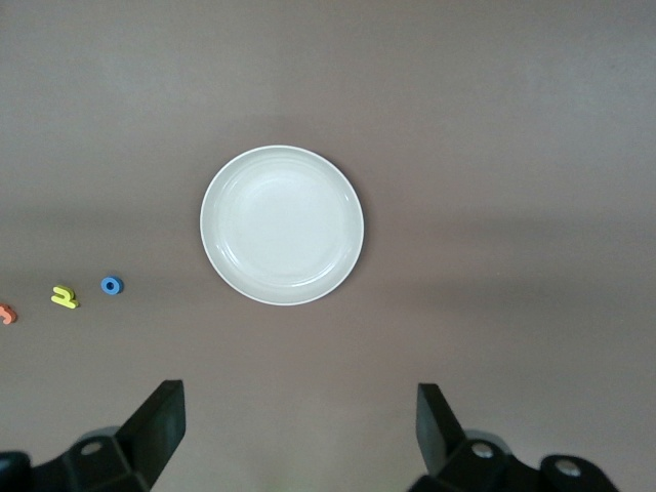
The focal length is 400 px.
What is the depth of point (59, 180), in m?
0.505
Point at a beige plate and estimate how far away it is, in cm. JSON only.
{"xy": [282, 224], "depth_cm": 50.2}
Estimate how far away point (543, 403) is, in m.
0.559
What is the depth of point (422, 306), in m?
0.529
